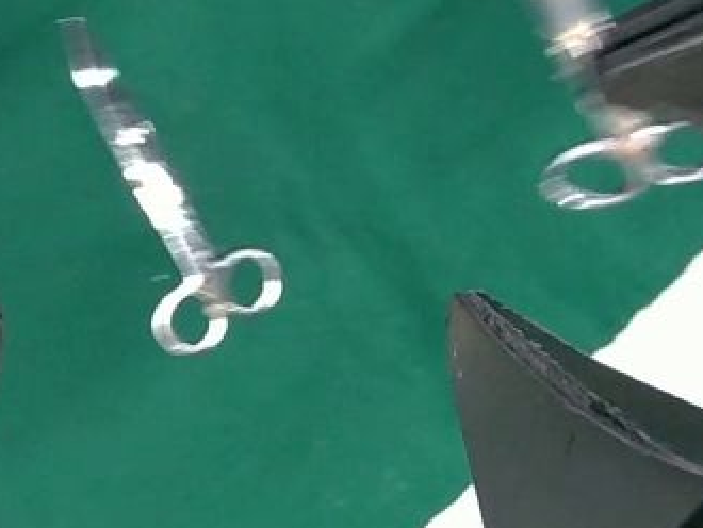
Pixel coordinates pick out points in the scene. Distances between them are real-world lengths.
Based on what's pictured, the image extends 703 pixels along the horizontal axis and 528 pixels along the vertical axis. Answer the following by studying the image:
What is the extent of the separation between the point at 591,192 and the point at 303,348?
16.6cm

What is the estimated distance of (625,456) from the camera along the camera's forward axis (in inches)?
3.29

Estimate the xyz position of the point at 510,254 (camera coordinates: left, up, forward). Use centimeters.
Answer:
(-7.4, 0.5, 40.5)

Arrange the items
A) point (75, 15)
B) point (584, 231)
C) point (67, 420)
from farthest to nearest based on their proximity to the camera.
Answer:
1. point (584, 231)
2. point (67, 420)
3. point (75, 15)

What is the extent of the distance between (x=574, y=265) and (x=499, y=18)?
130 millimetres

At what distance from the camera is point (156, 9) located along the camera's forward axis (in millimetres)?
290

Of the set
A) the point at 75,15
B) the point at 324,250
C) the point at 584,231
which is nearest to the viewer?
the point at 75,15

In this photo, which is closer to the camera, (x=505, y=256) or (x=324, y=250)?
(x=324, y=250)

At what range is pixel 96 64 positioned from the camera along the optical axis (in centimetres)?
28.4

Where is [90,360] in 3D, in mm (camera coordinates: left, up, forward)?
(98, -37, 310)

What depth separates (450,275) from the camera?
38.9 centimetres

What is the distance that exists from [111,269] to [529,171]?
0.201m

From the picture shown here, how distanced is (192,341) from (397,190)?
0.109 m

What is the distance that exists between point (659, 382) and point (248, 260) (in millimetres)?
268

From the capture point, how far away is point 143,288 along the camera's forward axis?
31.4 centimetres

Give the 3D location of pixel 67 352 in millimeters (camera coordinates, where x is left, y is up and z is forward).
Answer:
(105, -33, 304)

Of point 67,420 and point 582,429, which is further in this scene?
point 67,420

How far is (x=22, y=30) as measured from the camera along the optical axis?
0.268 meters

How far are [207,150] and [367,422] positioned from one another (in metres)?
0.148

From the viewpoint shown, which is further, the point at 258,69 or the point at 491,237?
the point at 491,237

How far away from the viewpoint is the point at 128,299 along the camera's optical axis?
312 millimetres

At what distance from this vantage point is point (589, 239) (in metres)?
0.430

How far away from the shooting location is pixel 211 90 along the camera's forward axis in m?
0.309
